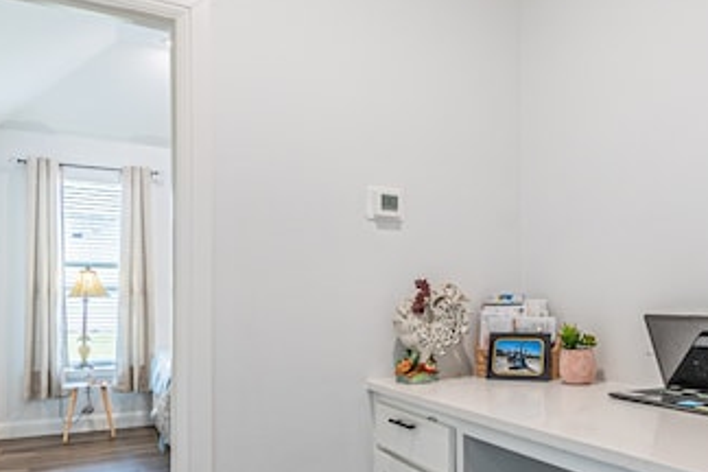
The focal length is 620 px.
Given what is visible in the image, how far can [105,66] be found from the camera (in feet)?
16.6

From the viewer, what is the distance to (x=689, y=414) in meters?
1.36

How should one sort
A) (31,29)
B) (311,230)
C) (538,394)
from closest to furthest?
(538,394) → (311,230) → (31,29)

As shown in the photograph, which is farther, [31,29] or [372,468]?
[31,29]

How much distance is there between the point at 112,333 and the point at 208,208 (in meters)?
4.38

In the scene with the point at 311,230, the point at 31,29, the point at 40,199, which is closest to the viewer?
the point at 311,230

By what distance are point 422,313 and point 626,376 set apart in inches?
27.8

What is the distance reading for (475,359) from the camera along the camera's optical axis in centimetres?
224

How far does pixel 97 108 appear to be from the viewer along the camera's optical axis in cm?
562

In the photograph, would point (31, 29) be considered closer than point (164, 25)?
No

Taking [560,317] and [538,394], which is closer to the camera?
[538,394]

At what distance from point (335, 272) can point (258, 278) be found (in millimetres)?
250

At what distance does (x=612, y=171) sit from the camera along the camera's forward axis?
200 cm

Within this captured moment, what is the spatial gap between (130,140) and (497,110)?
4478mm

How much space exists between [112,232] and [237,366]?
4.41m

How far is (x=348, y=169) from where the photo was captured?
2.16 meters

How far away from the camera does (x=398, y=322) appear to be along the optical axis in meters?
2.08

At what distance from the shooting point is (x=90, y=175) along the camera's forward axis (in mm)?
5962

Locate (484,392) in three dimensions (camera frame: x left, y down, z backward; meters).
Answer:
(-0.40, 0.48, -1.83)

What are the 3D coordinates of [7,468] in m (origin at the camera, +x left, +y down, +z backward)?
(2.27, 1.59, -4.51)

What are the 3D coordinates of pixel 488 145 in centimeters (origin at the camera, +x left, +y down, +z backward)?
(-53, -34, -240)

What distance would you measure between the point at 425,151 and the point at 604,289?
802mm

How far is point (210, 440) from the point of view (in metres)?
1.89
